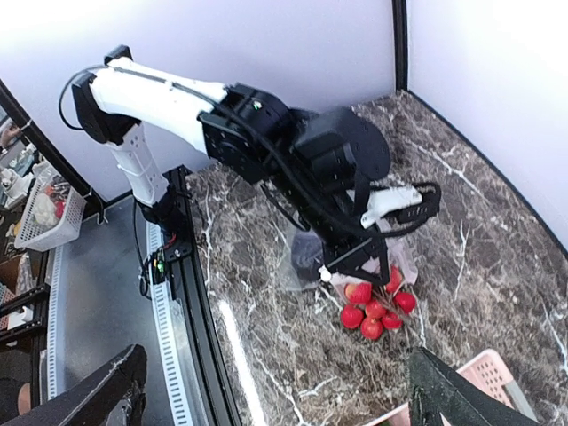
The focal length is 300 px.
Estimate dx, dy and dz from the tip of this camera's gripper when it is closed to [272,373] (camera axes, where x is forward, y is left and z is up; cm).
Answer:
(37.8, 0.7, -22.1)

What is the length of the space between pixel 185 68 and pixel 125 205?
16.87 inches

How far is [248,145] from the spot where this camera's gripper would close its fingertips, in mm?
210

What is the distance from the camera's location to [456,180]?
1.959 ft

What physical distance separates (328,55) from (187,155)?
49.0 cm

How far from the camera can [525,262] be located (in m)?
0.449

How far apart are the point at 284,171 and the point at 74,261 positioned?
2.528ft

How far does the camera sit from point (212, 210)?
28.41 inches

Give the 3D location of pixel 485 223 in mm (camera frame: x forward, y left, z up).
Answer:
(523, -430, -20)

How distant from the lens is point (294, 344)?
493 millimetres

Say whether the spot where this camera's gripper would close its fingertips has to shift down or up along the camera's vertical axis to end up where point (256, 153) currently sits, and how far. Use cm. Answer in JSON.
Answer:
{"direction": "up", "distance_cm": 10.7}

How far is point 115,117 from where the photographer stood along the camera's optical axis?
1.249ft

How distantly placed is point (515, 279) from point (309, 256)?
1.357 ft

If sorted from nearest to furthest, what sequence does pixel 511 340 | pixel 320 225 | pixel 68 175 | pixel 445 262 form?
pixel 320 225, pixel 511 340, pixel 445 262, pixel 68 175

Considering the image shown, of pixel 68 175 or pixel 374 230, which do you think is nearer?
pixel 374 230

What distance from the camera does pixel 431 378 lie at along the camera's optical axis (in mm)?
74

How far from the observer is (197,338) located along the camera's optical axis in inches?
21.34

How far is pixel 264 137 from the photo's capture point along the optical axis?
10.47 inches

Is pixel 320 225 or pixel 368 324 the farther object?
pixel 368 324

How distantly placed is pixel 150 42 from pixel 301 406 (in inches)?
30.78

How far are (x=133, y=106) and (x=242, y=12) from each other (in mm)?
442

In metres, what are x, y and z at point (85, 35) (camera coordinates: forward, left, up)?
(0.495, 0.415, 0.389)

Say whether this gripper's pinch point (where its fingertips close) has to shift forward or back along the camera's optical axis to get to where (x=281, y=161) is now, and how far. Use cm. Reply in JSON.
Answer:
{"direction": "forward", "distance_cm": 17.4}

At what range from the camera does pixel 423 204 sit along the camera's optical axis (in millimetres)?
308

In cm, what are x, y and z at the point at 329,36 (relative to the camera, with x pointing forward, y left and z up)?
(69.7, -14.1, 46.2)

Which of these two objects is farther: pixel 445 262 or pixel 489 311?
pixel 445 262

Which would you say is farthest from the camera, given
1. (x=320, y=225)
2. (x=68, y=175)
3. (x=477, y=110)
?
(x=68, y=175)
